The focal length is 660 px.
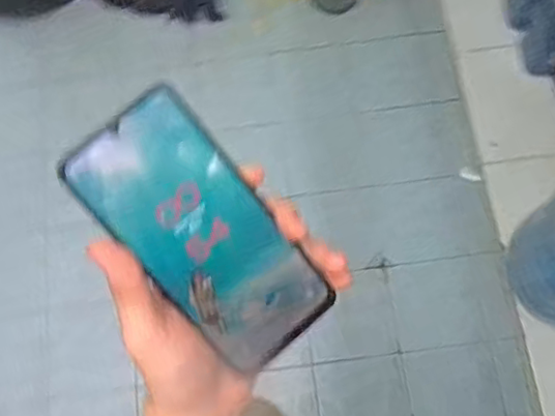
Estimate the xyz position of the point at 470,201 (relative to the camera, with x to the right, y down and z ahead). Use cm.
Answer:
(45.6, -1.6, 155.0)

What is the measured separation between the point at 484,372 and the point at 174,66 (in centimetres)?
109.9

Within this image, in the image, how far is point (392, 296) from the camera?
1531mm

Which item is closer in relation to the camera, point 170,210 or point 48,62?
point 170,210

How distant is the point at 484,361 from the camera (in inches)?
57.75

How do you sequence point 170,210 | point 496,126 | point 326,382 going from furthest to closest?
point 496,126
point 326,382
point 170,210

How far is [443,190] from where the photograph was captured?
1.59m

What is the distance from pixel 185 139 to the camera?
36.0 centimetres

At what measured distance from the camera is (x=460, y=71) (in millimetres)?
1682

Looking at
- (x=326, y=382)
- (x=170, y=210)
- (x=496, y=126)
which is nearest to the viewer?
(x=170, y=210)

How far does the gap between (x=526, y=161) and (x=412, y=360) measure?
56.5 centimetres

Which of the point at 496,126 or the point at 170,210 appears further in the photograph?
the point at 496,126

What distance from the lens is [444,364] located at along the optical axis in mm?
1484

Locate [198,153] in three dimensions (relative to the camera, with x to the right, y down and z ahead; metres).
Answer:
(-0.044, -0.030, 0.363)

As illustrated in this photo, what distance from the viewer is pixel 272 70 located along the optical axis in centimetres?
183.9

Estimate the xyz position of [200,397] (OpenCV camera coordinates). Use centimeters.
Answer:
(-4.4, 10.8, 37.3)

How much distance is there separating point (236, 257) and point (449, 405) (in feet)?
4.02

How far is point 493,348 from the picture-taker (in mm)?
1466

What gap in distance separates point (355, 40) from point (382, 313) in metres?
0.75

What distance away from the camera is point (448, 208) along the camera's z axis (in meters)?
1.59

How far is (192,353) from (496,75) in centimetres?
148.7

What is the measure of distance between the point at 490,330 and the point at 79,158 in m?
1.31
